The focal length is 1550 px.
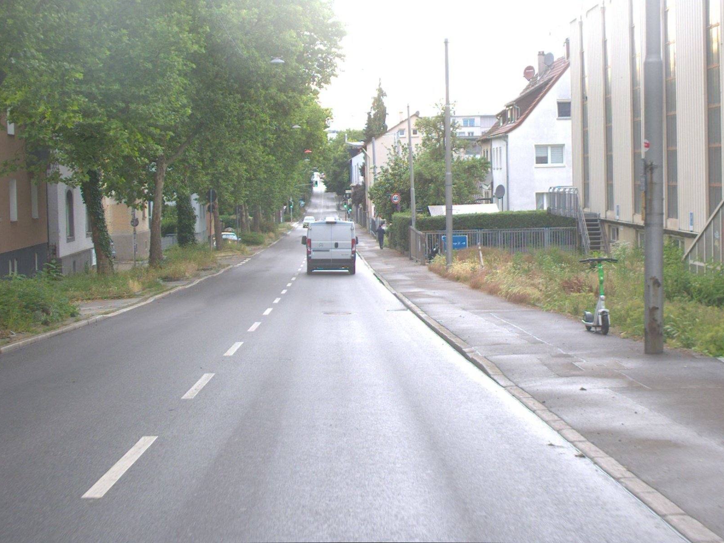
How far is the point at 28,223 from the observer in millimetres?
56658

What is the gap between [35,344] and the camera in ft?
77.9

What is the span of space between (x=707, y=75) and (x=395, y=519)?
41860mm

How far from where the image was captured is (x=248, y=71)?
6164 cm

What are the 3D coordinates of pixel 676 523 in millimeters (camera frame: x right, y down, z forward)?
(1745, 1390, 8607)

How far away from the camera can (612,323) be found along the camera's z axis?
76.9 ft

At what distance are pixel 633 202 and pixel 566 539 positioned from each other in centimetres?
5436

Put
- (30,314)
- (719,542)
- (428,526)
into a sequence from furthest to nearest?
1. (30,314)
2. (428,526)
3. (719,542)

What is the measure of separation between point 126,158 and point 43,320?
835 inches

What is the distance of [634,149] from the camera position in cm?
6095

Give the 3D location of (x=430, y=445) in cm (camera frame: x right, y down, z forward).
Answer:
(52, 132, 1191)

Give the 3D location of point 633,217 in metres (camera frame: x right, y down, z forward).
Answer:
(10.76, -2.11, 61.50)

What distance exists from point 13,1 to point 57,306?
6.06 meters

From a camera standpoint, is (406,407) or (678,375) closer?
(406,407)

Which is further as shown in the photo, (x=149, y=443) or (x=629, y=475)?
(x=149, y=443)

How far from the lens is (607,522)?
8.67 metres

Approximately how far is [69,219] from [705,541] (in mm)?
61219

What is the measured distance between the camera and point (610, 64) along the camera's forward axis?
217ft

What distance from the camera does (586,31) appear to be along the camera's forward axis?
72.0 metres

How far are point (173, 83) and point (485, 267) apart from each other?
45.6ft

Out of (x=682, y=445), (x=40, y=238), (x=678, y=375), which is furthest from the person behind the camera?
(x=40, y=238)

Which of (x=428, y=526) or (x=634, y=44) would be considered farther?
(x=634, y=44)

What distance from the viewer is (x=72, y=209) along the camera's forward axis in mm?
67364
